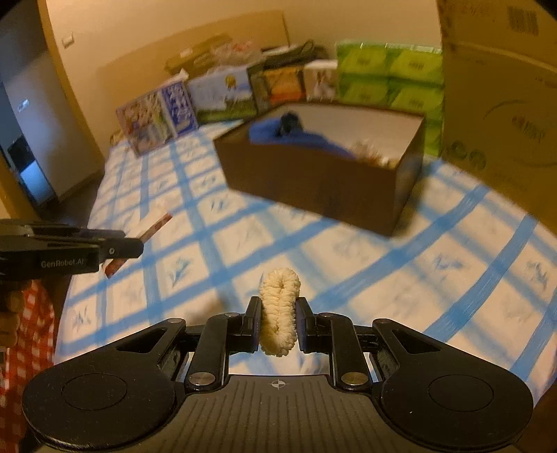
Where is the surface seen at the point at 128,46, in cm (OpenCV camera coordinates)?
(-95.9, -124.5, 111.7)

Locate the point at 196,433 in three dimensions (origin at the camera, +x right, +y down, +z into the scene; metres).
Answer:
(-0.016, 0.037, 0.039)

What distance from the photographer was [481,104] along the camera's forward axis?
0.310 metres

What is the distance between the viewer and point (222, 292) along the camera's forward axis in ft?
1.144

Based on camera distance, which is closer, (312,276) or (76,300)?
(312,276)

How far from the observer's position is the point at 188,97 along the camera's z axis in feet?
2.806

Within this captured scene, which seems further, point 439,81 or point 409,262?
point 439,81

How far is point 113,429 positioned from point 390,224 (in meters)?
0.362

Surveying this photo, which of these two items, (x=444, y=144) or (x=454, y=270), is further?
(x=444, y=144)

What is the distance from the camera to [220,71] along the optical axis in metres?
0.779

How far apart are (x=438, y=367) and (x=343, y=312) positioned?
24.4cm

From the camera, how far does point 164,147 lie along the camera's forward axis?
0.874 m

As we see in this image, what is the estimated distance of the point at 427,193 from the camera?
1.325ft

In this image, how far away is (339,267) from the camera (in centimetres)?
33.9

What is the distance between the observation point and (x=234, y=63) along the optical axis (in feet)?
3.726

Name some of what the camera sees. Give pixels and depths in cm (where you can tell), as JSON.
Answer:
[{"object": "doorway", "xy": [24, 150]}, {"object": "cream fluffy scrunchie", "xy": [280, 307], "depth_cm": 13.2}, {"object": "blue-checked bedspread", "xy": [418, 279], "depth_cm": 29.6}, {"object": "red checked sleeve", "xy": [31, 331]}, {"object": "packet", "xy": [155, 227]}]

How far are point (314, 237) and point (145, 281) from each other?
0.938 ft

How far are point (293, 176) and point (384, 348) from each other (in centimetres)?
34.6
